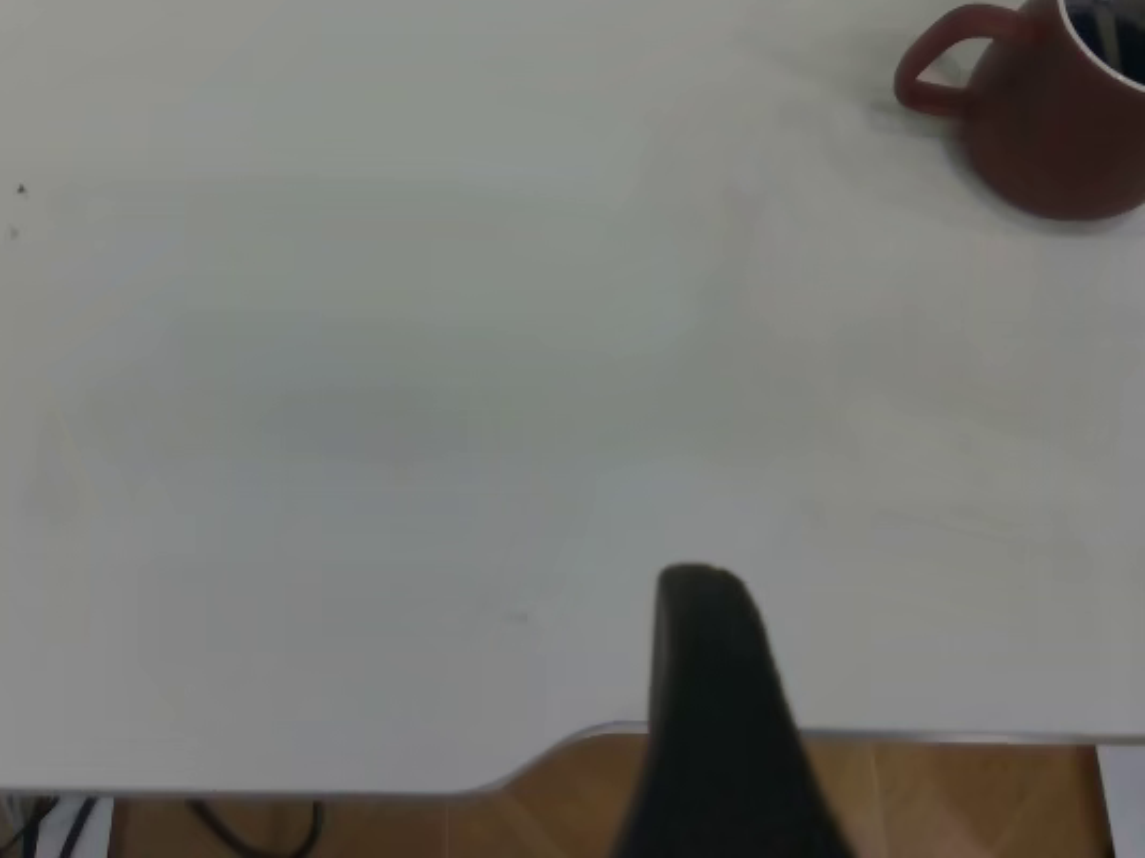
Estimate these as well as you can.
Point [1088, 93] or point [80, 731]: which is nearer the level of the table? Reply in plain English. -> The one that's lower is point [80, 731].
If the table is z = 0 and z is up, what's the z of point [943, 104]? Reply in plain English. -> Point [943, 104] is 0.7 inches above the table.
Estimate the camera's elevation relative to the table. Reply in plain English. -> The camera is 18.3 inches above the table.
